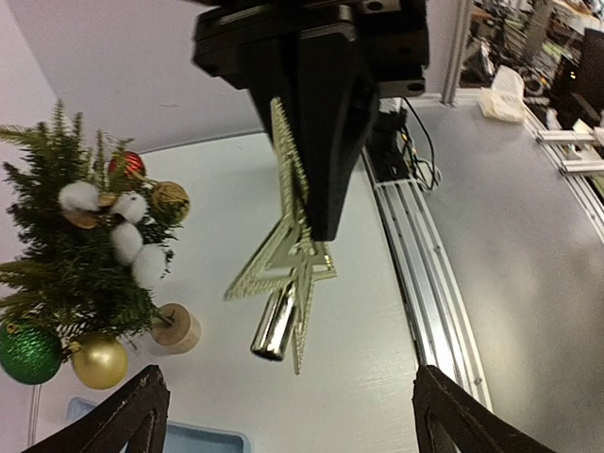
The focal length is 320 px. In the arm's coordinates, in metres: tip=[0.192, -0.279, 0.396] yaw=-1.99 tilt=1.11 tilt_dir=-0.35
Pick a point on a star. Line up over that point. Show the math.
Star: pixel (288, 250)
Where the gripper would land: (327, 425)
Error right in the image: about 0.001 m
Error up in the image: about 0.042 m
Image right, in the arm's axes = (cos(yaw), sin(yaw)) = (cos(-1.99), sin(-1.99)) = (-0.407, -0.913)
Image up, in the arm's axes = (-sin(yaw), cos(yaw)) = (0.913, -0.407)
Move = error right * image right + error up * image up = 0.001 * (-0.407, -0.913) + 0.042 * (0.913, -0.407) = (0.038, -0.018) m
New position = tip + move = (0.192, -0.279) + (0.038, -0.018) = (0.230, -0.297) m
Length of the move = sqrt(0.038^2 + (-0.018)^2) = 0.042 m
Lined up before moving (within 0.02 m)? 0.042 >= 0.02, so no
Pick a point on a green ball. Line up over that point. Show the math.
Green ball: pixel (30, 349)
Where the gripper would land: (327, 425)
Error right in the image: about -0.260 m
Error up in the image: about 0.021 m
Image right, in the arm's axes = (cos(yaw), sin(yaw)) = (cos(-1.99), sin(-1.99)) = (-0.407, -0.913)
Image up, in the arm's axes = (-sin(yaw), cos(yaw)) = (0.913, -0.407)
Move = error right * image right + error up * image up = -0.260 * (-0.407, -0.913) + 0.021 * (0.913, -0.407) = (0.125, 0.229) m
New position = tip + move = (0.192, -0.279) + (0.125, 0.229) = (0.317, -0.050) m
Length of the move = sqrt(0.125^2 + 0.229^2) = 0.261 m
Lined up before moving (within 0.02 m)? 0.261 >= 0.02, so no
